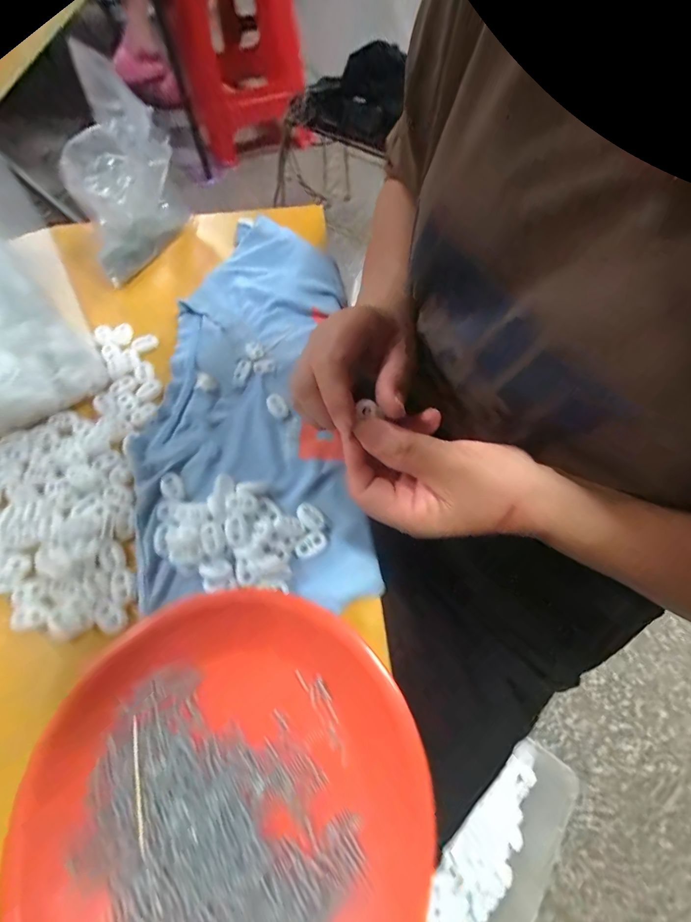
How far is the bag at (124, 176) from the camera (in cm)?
31.8
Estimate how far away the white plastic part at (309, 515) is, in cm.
24.4
